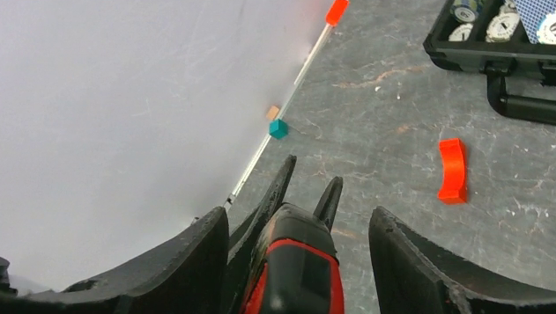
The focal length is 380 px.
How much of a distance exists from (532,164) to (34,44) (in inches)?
26.64

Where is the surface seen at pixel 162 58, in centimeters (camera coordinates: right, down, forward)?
(-19.8, -17.0, 67.8)

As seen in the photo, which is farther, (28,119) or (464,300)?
(28,119)

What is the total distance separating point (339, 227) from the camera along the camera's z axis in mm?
548

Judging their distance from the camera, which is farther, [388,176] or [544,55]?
[388,176]

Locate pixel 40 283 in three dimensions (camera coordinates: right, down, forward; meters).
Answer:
(-0.424, 0.227, 0.697)

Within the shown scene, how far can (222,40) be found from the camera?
72.4 centimetres

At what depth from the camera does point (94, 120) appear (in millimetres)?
654

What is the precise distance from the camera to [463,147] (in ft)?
1.477

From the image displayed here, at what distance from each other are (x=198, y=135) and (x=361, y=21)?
1.238 feet

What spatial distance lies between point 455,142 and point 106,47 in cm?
54.0

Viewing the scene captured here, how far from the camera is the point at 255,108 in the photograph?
81.0 cm

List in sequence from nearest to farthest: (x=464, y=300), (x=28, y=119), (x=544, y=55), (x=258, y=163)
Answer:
(x=464, y=300) → (x=544, y=55) → (x=28, y=119) → (x=258, y=163)

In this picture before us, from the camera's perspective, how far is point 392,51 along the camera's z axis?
2.011 ft

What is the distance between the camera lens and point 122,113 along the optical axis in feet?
2.207

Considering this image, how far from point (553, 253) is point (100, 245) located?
0.719 m

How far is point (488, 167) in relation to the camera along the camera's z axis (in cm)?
43.0

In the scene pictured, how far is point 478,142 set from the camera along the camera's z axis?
451mm

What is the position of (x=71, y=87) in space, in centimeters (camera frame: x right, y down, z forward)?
(-32.2, -10.8, 62.0)

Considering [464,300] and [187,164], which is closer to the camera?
[464,300]

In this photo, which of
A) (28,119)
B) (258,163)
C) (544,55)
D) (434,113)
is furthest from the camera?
(258,163)

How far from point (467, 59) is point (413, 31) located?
16.5 cm

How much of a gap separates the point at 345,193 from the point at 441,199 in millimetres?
159
